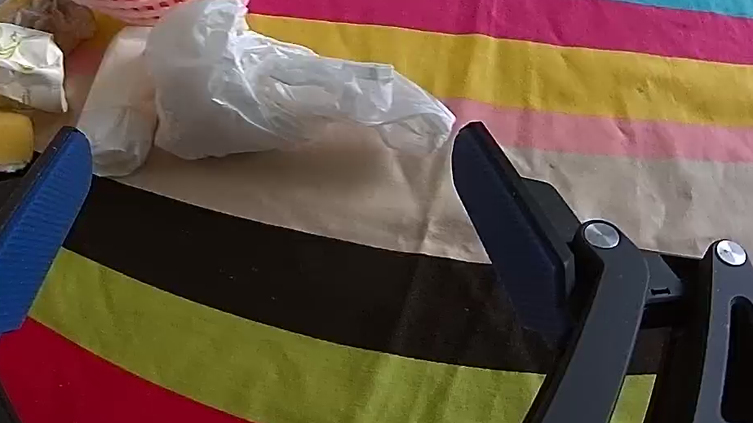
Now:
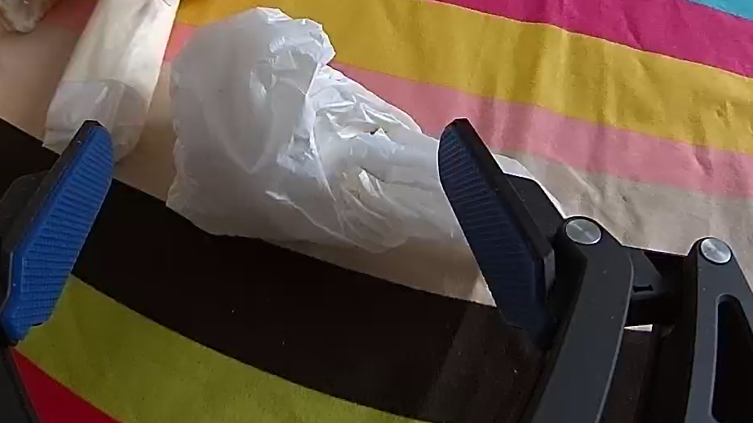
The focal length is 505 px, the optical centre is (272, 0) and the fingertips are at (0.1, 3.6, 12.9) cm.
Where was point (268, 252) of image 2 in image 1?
[249, 227]
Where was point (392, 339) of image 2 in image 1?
[360, 288]
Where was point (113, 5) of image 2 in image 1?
[120, 50]
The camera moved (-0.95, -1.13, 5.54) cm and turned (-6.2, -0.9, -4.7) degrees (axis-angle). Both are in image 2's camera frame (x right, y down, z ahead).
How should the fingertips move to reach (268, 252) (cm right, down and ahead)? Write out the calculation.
Match in image 1: (249, 227)
Lens distortion: significant, but it mostly cancels in the depth
Corrected for the turn = (249, 227) rotated by (6.2, 0.9, 4.7) degrees = (242, 162)
Parallax in y = 162 - 252 = -90 px
Pixels from centre = 162 - 0 = 162 px
Depth = (focal length * move down - pixels from centre * move ahead) / parallax = (505 * (-1.13) - 162 * 5.54) / (-90) = (-570.65 - 897.48) / (-90) = -1468.13 / (-90) = 16.3 cm
Right of the camera: about -0.1 cm
Down from the camera: about 8.9 cm
From the fingertips = (right, down, depth) - fingertips = (-0.1, 8.9, 16.3) - (0.1, 3.6, 12.9) = (-0.2, 5.3, 3.4) cm
Between the fingers? no
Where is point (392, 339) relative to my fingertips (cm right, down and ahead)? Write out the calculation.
Match in image 1: (360, 288)
Lens distortion: too large to triangulate
Estimated depth: about 13.5 cm
Right of the camera: about 4.0 cm
Down from the camera: about 11.2 cm
From the fingertips = (right, down, depth) - fingertips = (4.0, 11.2, 13.5) - (0.1, 3.6, 12.9) = (3.9, 7.6, 0.6) cm
Between the fingers? no
